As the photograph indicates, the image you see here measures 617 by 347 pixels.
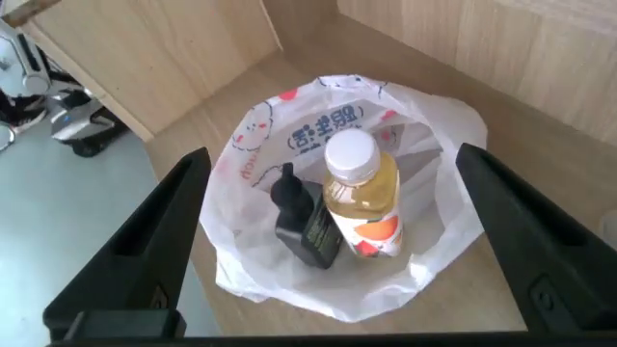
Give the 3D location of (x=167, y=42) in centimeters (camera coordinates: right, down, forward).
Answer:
(-22.9, -21.3, 51.2)

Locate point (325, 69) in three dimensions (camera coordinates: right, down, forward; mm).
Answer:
(32, -182, 555)

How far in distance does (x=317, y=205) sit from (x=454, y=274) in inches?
6.27

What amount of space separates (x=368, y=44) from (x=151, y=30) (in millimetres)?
360

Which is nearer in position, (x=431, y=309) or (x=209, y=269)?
(x=431, y=309)

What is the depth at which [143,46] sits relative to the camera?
0.50m

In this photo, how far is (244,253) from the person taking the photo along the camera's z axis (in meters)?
0.32

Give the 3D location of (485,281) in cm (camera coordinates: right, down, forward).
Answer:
(17.4, 10.6, 30.4)

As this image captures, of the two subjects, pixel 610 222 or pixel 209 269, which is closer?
pixel 610 222

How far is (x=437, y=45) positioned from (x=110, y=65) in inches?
19.90

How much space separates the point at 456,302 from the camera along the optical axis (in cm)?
30.2

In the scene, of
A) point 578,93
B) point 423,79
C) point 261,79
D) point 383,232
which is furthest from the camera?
point 261,79

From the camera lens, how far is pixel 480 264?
1.029ft

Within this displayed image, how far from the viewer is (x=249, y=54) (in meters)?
0.60

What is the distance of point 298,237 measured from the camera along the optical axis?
0.28 metres

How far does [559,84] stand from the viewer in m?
0.35

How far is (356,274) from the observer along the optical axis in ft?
1.10

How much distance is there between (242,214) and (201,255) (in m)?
0.11

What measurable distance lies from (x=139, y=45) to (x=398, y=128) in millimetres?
420

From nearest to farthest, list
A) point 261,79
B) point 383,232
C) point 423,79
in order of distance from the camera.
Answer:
point 383,232 → point 423,79 → point 261,79

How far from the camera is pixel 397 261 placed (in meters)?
0.33

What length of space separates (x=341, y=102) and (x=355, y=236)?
0.614ft

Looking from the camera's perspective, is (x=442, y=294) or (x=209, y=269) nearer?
(x=442, y=294)
